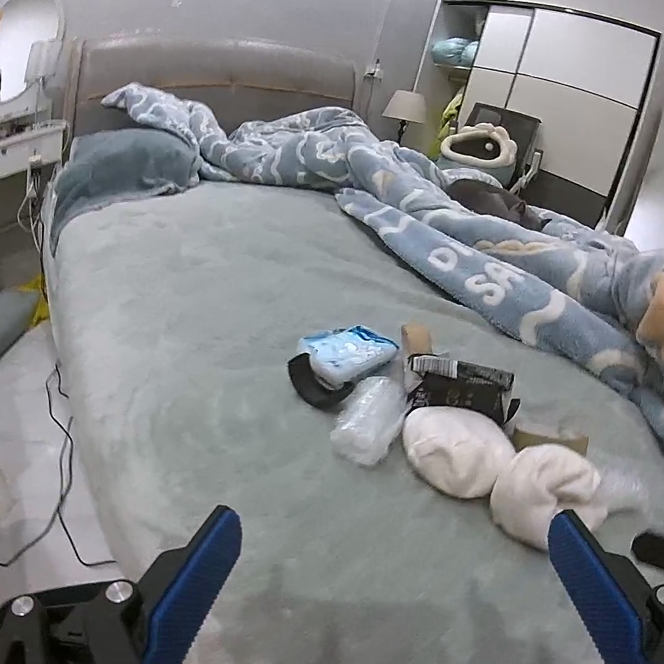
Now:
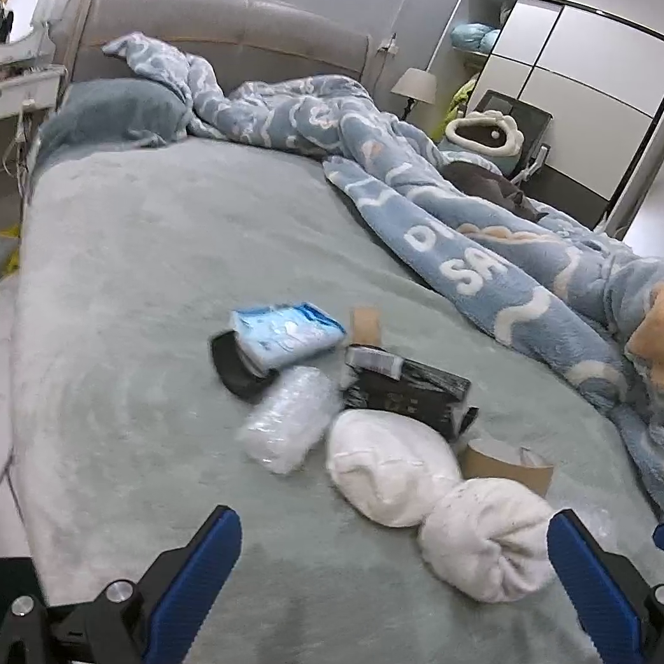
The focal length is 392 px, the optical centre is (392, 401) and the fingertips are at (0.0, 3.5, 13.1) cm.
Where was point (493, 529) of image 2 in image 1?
[550, 481]
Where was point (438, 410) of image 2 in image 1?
[491, 400]
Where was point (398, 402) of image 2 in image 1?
[457, 398]
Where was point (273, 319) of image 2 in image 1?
[334, 342]
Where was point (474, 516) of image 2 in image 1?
[534, 473]
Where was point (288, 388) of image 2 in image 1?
[367, 394]
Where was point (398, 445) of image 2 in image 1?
[464, 430]
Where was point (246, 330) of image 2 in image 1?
[313, 353]
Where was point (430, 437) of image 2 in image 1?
[486, 423]
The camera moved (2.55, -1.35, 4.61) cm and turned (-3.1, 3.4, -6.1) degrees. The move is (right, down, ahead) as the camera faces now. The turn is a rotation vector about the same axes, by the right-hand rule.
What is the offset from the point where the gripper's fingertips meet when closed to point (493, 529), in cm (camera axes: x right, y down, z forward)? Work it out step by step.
In image 1: (550, 481)
Lens distortion: small
With the camera's turn undone = (550, 481) rotated by (3.1, -3.4, 6.1) degrees = (514, 472)
Disparity in y = 472 - 529 = -57 px
Pixels from centre = 472 - 401 = 71 px
Depth = (focal length × move down - pixels from centre × move ahead) / disparity = (392 × (-1.35) - 71 × 4.61) / (-57) = (-529.2 - 327.31) / (-57) = -856.51 / (-57) = 15.0 cm
Right of the camera ≈ 4.1 cm
Down from the camera ≈ 5.2 cm
Offset = (right, down, depth) - fingertips = (4.1, 5.2, 15.0) - (0.0, 3.5, 13.1) = (4.1, 1.7, 1.9) cm
Between the fingers? no
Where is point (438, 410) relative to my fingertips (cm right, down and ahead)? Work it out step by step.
In image 1: (491, 400)
Lens distortion: too large to triangulate
Estimated depth ≈ 21.6 cm
Right of the camera = (x - centre x) × depth / focal length = (438 - 392) × 21.6 / 392 = 2.5 cm
Down from the camera = (y - centre y) × depth / focal length = (410 - 401) × 21.6 / 392 = 0.5 cm
Offset = (right, down, depth) - fingertips = (2.5, 0.5, 21.6) - (0.0, 3.5, 13.1) = (2.5, -3.0, 8.5) cm
Between the fingers? no
